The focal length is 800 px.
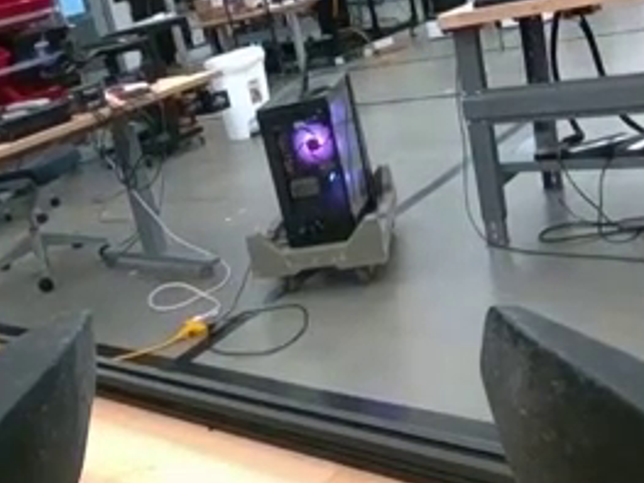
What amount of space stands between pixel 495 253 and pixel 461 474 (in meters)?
2.330

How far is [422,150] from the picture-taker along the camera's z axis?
12.841 feet

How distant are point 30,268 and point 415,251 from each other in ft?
5.696

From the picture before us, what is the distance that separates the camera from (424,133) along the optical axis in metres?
4.182

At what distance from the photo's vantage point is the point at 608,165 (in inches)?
102.14

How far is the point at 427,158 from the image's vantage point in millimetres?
3810

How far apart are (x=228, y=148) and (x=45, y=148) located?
2.377 metres

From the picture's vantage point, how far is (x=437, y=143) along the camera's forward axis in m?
3.996

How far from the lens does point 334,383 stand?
2.099 m

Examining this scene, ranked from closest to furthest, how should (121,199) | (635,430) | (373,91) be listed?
(635,430) → (121,199) → (373,91)

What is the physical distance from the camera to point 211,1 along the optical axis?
4.505 metres

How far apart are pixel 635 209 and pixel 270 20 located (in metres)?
2.627

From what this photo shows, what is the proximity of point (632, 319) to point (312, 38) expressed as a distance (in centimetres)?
320.4

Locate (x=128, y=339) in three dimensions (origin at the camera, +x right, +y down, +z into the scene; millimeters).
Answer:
(-644, 324, 2600)

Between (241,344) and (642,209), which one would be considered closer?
(241,344)

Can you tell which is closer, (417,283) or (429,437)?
(429,437)

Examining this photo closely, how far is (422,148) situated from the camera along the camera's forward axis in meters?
3.958

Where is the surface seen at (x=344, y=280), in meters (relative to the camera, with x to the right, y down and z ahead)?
(0.063, 0.128, 2.709)

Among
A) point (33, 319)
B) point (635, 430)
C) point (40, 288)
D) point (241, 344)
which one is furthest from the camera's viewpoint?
point (40, 288)

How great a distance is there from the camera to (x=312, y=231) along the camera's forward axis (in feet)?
8.670

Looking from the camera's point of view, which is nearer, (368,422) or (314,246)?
(368,422)

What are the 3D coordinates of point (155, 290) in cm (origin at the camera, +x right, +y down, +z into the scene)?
(-62.8, 18.3, 294.9)

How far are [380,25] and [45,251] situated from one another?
2.590 m
